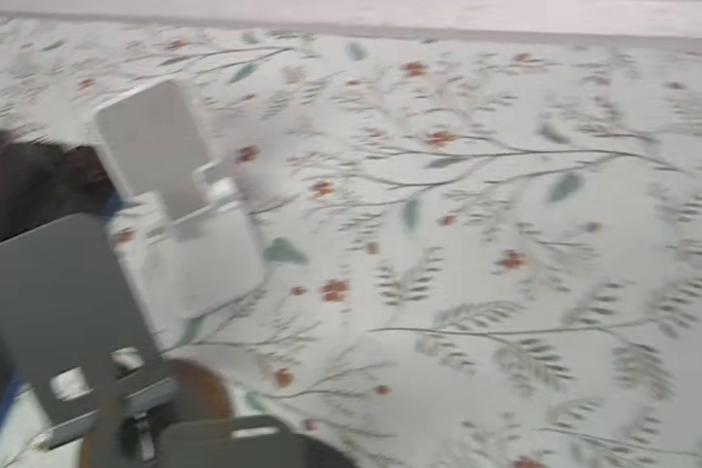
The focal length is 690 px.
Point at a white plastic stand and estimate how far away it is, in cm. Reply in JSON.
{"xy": [203, 258], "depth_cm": 46.9}
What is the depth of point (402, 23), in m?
0.615
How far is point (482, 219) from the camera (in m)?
0.435
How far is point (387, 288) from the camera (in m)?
0.422
